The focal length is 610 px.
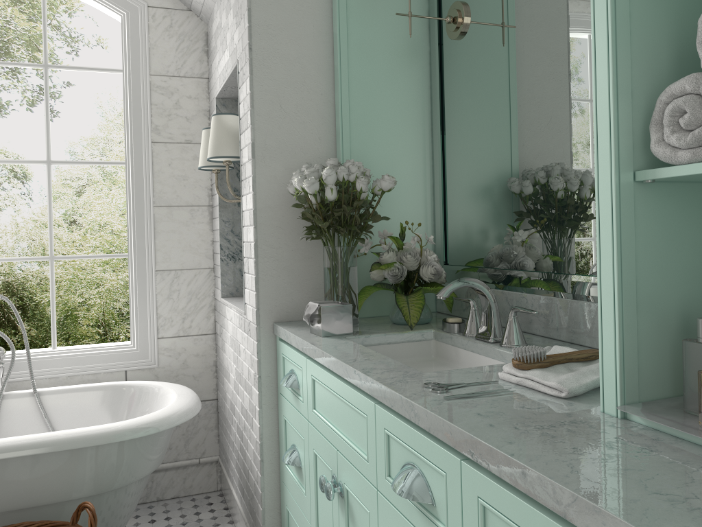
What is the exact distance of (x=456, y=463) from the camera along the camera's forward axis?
43.7 inches

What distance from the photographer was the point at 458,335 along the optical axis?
2.05 meters

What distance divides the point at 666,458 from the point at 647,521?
0.75 feet

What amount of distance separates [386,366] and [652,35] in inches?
38.5

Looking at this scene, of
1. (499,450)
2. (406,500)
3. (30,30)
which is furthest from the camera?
(30,30)

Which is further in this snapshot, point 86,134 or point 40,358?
point 86,134

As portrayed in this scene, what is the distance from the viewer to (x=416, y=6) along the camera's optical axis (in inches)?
103

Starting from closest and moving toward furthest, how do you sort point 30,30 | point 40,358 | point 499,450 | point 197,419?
point 499,450 < point 40,358 < point 197,419 < point 30,30

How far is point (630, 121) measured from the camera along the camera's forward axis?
3.66ft

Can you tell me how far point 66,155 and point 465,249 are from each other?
6992mm

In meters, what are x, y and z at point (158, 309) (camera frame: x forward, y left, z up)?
(3.46, 1.10, -0.41)

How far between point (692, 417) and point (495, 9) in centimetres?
162

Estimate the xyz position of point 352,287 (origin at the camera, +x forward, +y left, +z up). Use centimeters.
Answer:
(228, -1, -18)

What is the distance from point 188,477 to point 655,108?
3.28 meters

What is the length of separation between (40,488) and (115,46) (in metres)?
7.08

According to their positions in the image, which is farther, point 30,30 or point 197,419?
point 30,30

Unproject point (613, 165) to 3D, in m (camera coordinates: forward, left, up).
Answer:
(1.11, -0.48, 0.13)

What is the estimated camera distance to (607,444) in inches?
38.6

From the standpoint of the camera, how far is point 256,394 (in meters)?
2.48

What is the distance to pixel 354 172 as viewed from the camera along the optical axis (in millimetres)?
2210

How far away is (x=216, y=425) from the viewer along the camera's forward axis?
357 centimetres

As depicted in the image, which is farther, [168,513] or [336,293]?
[168,513]

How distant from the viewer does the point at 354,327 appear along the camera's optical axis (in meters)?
2.28
